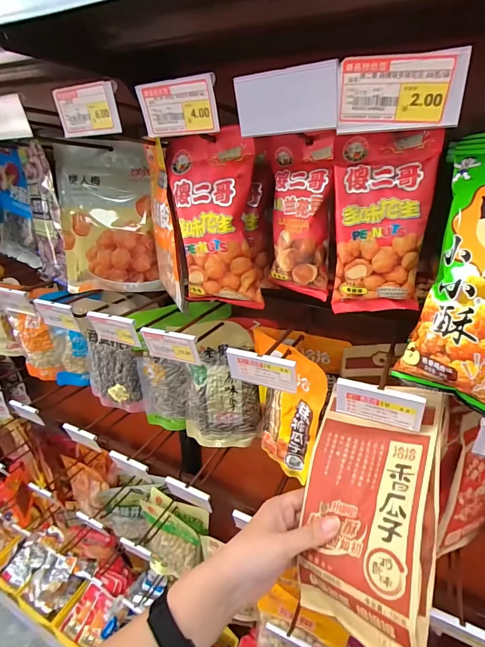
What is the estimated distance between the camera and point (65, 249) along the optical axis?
57.5 cm

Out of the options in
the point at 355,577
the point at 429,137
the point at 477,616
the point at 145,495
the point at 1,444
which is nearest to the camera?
the point at 429,137

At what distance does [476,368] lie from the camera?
0.26 meters

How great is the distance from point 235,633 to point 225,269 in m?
1.18

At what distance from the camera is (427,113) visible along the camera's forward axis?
0.790 feet

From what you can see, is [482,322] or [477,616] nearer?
[482,322]

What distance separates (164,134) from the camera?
336 mm

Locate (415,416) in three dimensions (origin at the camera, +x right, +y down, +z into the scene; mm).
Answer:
(162, 87, 332)

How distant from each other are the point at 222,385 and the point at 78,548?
42.35 inches

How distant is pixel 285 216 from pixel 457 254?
0.555 ft

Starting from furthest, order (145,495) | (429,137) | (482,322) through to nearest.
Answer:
(145,495) > (429,137) > (482,322)

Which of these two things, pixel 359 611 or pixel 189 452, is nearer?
pixel 359 611

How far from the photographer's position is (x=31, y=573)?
4.031 feet

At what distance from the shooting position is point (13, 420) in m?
1.11

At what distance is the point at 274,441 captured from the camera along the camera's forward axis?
546 millimetres

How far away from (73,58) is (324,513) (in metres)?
0.62

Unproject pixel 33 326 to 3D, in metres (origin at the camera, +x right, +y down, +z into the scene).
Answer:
(-0.416, 0.007, 0.706)

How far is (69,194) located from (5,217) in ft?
0.88

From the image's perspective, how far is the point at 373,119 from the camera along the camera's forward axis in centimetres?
25.8

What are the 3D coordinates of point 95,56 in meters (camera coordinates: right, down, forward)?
(-0.195, -0.354, 0.471)

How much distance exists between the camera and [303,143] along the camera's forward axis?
1.165ft

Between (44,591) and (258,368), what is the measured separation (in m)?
1.35

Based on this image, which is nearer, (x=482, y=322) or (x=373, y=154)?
(x=482, y=322)
